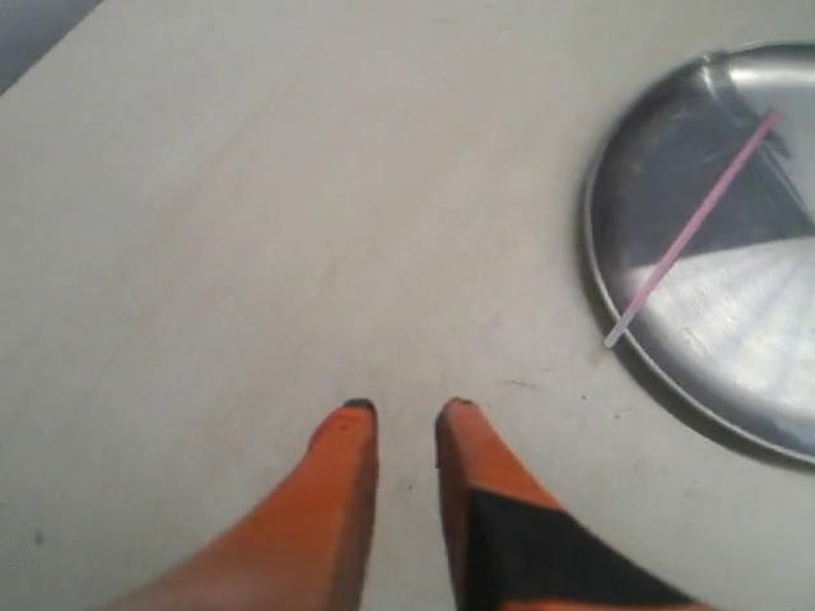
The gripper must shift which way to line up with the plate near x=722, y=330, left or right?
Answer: right
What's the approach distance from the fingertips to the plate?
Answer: 20.7 cm
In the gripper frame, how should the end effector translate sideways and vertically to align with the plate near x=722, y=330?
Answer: right 16.8 cm, down 7.4 cm
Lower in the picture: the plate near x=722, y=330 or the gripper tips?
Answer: the gripper tips
